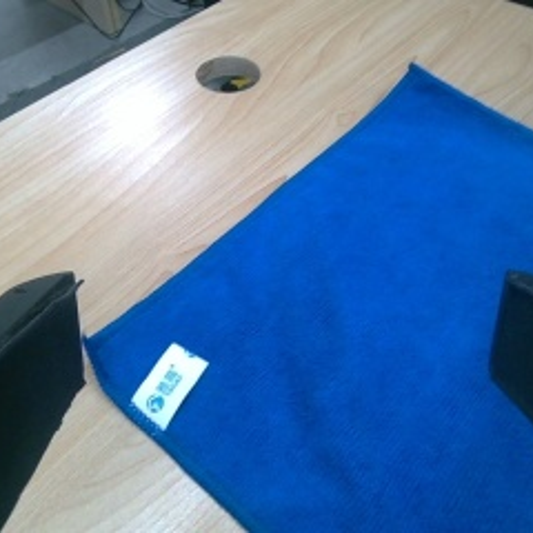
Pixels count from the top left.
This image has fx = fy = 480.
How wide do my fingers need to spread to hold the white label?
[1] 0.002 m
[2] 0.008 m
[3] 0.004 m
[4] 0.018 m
4
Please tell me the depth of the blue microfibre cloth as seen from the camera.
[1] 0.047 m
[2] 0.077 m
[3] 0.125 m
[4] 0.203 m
4
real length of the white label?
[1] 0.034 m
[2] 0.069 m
1
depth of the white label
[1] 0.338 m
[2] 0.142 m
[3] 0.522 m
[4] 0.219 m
4
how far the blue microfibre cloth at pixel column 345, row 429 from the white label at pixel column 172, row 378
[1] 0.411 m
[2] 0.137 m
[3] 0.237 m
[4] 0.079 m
4
